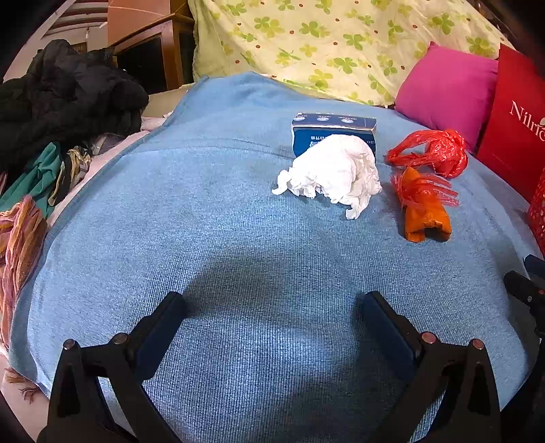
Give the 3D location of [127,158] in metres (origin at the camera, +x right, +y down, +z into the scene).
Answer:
(-0.244, -0.127, 0.274)

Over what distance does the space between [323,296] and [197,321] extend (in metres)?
0.071

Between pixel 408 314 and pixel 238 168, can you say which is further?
pixel 238 168

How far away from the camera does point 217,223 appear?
15.3cm

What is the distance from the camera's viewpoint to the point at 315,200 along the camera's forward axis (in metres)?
0.173

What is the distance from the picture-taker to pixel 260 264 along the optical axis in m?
0.128

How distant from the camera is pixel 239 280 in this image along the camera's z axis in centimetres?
11.9

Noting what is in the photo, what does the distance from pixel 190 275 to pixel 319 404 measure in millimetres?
103

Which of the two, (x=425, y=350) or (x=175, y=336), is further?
(x=175, y=336)

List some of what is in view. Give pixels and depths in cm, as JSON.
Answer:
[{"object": "knotted red plastic bag", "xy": [434, 152], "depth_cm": 16.1}, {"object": "orange wrapper", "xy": [424, 208], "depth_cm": 11.8}, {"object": "crumpled white tissue", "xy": [336, 170], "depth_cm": 13.8}, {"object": "blue box", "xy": [332, 128], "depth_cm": 17.3}, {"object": "blue blanket", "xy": [170, 211], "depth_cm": 16.5}]

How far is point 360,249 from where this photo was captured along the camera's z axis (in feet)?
0.439

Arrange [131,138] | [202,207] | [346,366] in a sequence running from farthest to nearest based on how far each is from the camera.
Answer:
[131,138] > [202,207] > [346,366]

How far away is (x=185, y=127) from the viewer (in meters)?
0.366

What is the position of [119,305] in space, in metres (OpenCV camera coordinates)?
(-0.099, 0.047, 0.104)

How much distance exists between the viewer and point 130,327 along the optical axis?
0.095m

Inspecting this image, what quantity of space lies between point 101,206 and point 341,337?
26.4 centimetres

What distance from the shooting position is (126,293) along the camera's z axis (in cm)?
11.0

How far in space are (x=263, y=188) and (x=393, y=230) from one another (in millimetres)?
116
